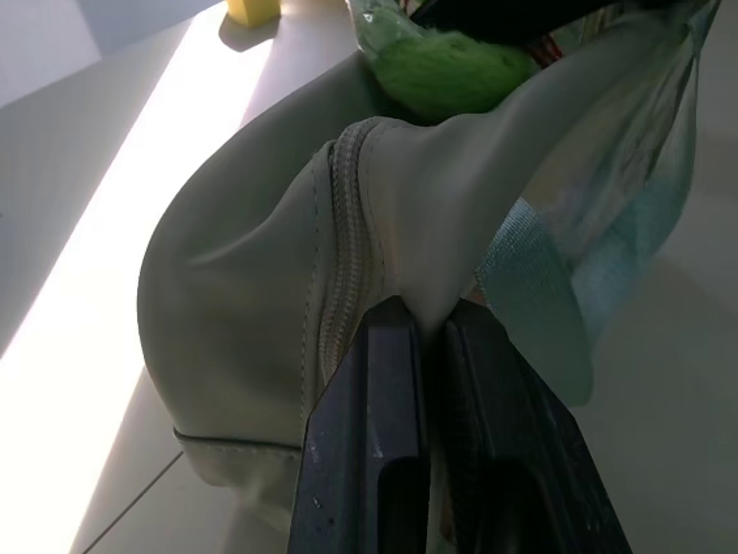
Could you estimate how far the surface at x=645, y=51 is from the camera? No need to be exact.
0.12m

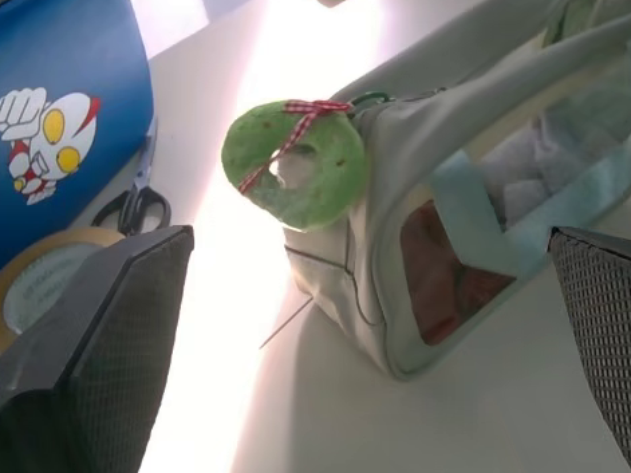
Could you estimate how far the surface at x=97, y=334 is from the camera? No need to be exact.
0.06m

